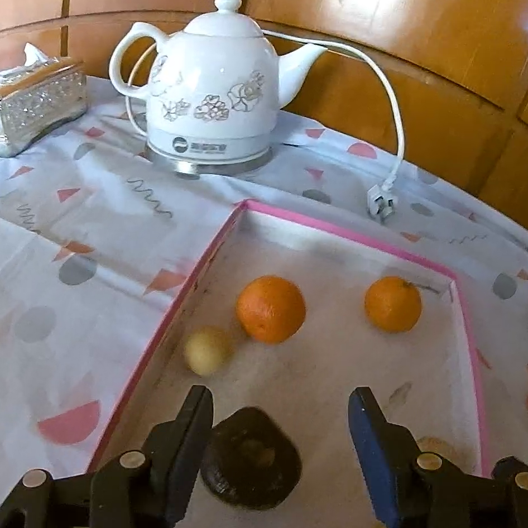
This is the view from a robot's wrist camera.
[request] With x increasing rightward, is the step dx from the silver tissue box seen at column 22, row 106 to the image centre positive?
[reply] yes
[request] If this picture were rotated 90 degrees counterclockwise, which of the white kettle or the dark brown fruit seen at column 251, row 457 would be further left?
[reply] the white kettle
